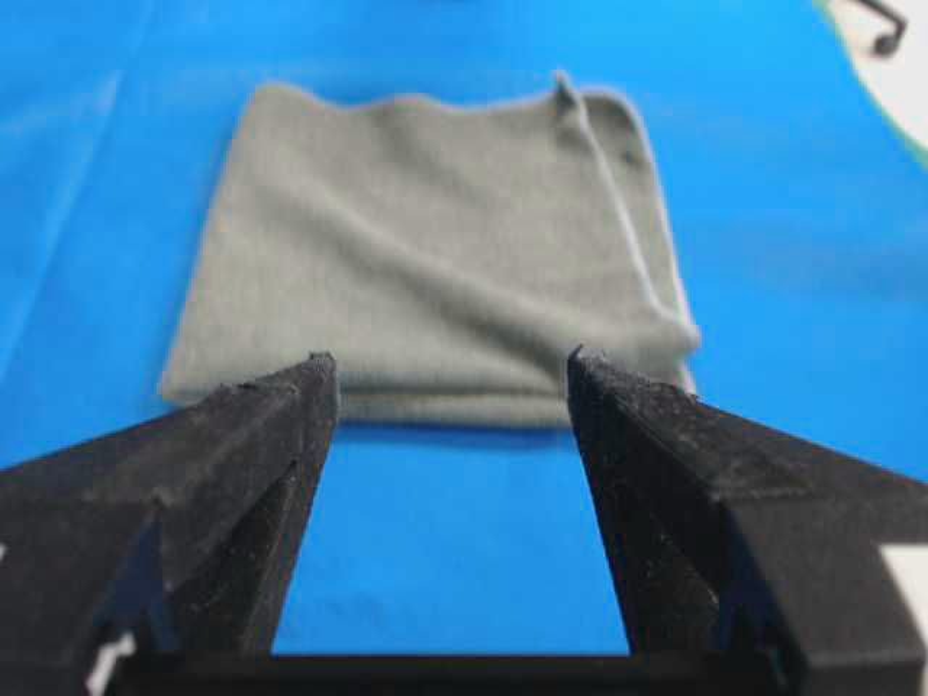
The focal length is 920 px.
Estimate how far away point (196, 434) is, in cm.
10.1
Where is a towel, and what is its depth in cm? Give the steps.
Position in the image: (421, 247)
Edges: (199, 252), (673, 252)
Size in the image = 673 - 199 = 474 px
Actual size ≈ 24.3 cm
Depth = focal length · actual size / size in the image = 920 · 24.3 / 474 = 47.2 cm
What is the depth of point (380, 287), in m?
0.452
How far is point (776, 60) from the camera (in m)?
0.640
